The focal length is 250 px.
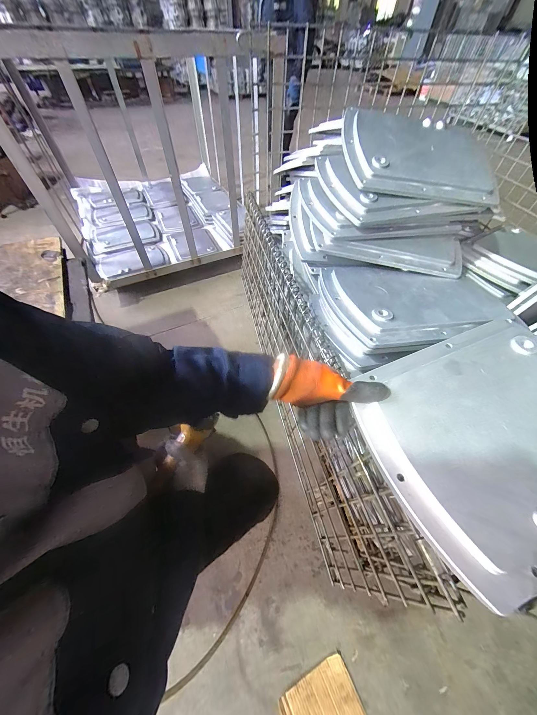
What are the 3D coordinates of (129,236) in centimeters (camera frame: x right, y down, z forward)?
(-85.4, -74.4, 151.2)

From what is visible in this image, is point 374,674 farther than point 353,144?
Yes

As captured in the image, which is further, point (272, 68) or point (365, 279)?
point (272, 68)

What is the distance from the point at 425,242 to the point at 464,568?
59.2 centimetres

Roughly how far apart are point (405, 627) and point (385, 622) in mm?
52

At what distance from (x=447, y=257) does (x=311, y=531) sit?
85.2 centimetres

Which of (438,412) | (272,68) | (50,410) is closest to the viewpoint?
(50,410)

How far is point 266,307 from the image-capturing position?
858 millimetres

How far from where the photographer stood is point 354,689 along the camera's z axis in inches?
23.15

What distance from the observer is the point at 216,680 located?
23.25 inches

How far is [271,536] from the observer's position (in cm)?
75.4

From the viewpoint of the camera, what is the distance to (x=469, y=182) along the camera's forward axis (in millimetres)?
546

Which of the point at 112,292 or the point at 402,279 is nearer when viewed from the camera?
the point at 402,279

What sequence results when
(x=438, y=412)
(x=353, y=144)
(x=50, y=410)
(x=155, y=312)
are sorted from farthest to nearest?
(x=155, y=312) > (x=353, y=144) > (x=438, y=412) > (x=50, y=410)

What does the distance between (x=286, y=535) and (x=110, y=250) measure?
1.722 metres

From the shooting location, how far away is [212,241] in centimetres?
154.9

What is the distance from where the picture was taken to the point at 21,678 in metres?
0.130

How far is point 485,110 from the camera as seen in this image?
2.777ft

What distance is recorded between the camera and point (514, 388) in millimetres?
353

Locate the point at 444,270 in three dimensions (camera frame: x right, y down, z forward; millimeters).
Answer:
(400, -197, 558)

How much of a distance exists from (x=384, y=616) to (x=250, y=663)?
367 millimetres

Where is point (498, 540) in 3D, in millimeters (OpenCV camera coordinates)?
(241, 192, 256)

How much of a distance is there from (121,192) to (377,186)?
7.227ft
